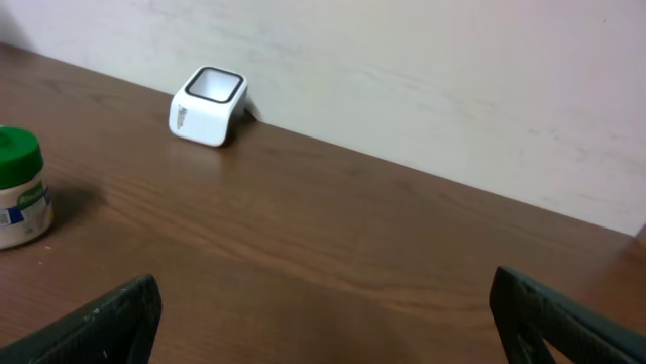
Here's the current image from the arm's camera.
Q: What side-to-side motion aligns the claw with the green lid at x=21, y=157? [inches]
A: Maybe 8.9 inches left.
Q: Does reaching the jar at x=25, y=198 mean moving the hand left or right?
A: Going by the photo, left.
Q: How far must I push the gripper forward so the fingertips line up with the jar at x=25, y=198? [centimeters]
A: Close to 15.4 centimeters.
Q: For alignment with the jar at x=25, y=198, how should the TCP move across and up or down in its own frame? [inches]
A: It's 9.2 inches left and 1.9 inches down.
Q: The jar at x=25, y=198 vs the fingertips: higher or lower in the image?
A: The jar at x=25, y=198 is higher in the image.
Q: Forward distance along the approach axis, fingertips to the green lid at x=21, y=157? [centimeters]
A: 15.7 centimeters or so.
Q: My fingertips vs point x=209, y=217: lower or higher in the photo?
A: The fingertips are lower in the photo.
